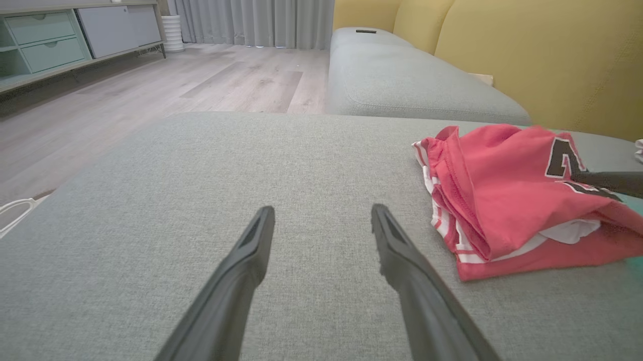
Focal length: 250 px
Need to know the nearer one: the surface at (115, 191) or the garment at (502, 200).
Should be the garment at (502, 200).
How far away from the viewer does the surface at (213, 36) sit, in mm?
I'd estimate 3365 mm.
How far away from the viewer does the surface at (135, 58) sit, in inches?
The surface at (135, 58) sits about 96.4 in away.
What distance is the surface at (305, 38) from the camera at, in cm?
That's 336.6 cm.
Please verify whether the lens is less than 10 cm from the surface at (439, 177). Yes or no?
No
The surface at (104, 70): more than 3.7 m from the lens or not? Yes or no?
No
